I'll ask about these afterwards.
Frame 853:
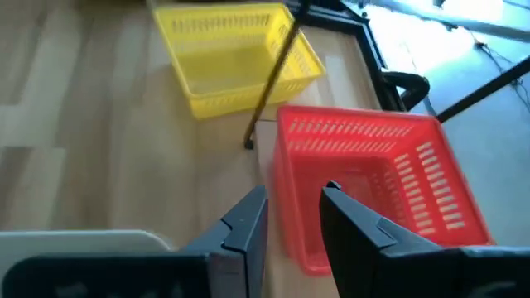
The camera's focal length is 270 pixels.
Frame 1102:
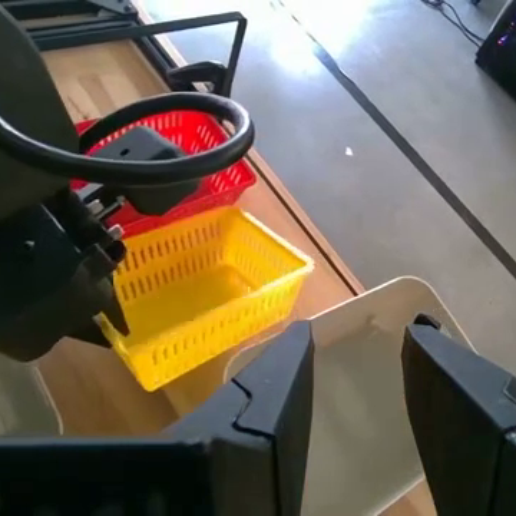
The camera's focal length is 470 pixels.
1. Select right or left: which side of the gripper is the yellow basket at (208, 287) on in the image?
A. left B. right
A
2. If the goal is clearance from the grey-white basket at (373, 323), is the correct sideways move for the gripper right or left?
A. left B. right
A
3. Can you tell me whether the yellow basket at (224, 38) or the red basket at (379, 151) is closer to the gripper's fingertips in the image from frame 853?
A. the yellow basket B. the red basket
B
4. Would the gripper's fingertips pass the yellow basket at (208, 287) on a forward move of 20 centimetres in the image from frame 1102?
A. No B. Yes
A
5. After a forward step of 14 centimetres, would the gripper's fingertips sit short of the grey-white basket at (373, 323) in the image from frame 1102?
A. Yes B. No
A
